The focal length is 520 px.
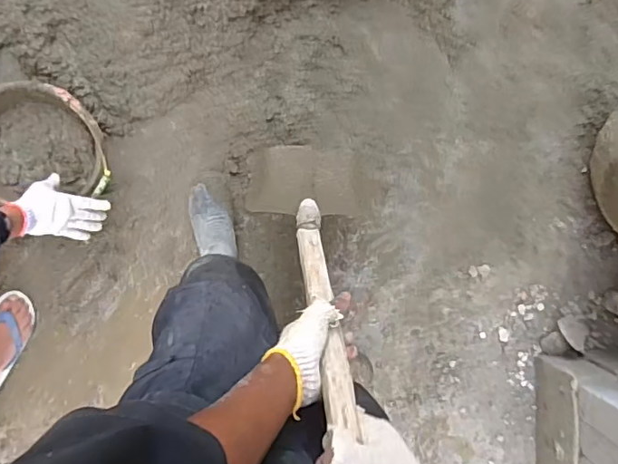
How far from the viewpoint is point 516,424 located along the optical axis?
1318 millimetres

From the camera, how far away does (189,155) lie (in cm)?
128.9

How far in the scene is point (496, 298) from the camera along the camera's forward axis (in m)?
1.28

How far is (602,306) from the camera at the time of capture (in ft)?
4.18

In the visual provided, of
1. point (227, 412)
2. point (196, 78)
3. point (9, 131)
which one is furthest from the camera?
point (196, 78)

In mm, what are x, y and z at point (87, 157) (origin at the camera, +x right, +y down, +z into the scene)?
(-484, -166, 1147)

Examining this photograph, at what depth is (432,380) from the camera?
1325mm

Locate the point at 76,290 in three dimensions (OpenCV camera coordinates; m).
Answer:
(-0.564, 0.139, 1.291)

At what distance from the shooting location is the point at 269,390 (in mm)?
493

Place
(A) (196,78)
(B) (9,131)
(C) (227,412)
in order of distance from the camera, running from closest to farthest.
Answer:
(C) (227,412), (B) (9,131), (A) (196,78)

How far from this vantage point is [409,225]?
128.5 cm

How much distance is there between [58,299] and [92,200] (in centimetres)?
37.8

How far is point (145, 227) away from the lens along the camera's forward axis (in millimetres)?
1290

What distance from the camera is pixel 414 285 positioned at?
1.29m

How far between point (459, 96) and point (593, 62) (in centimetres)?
35.4

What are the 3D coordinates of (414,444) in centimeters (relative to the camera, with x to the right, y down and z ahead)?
(26.9, 53.5, 133.3)

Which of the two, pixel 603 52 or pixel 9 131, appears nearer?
pixel 9 131

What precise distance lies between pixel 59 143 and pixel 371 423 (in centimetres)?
94.8

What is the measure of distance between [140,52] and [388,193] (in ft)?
2.23

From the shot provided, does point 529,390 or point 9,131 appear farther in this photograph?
point 529,390

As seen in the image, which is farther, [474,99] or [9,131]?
[474,99]

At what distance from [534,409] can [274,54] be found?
109.3 centimetres

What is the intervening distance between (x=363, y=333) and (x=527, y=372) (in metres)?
0.42
